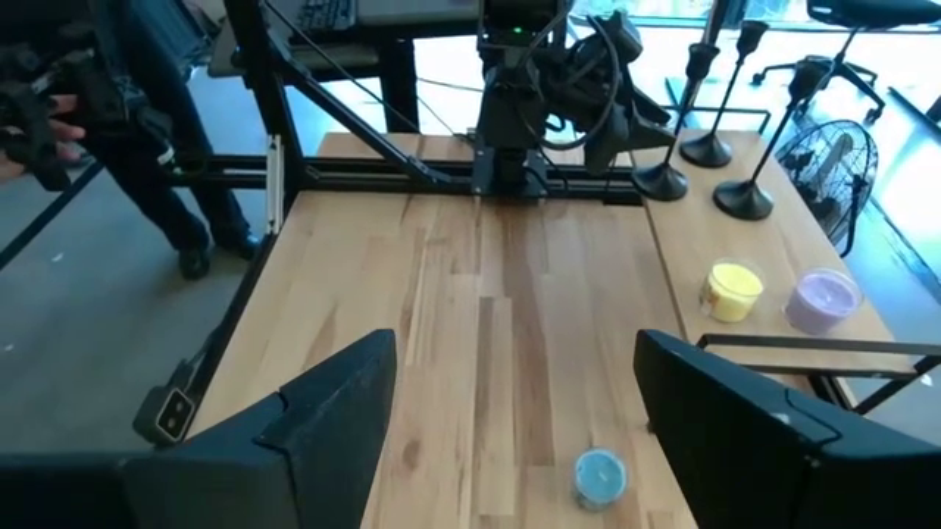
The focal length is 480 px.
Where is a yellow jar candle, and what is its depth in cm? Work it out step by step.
Pixel: (732, 285)
Endpoints: (716, 319), (743, 265)
Span in pixels = √((743 - 716)² + (319 - 265)²) = 60 px
Actual span ≈ 6.0 cm
Distance = focal length × actual span / span in pixels = 480 × 6.0 / 60 = 48.0 cm
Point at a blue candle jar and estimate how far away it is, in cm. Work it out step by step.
Pixel: (599, 468)
Endpoints: (575, 480), (627, 480)
Span in pixels = 627 - 575 = 52 px
Actual span ≈ 5.0 cm
Distance = focal length × actual span / span in pixels = 480 × 5.0 / 52 = 46.2 cm
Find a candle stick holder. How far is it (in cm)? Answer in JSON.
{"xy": [703, 152], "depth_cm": 63.7}
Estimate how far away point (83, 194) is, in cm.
213.8
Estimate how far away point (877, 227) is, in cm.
208.6
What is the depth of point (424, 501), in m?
0.480
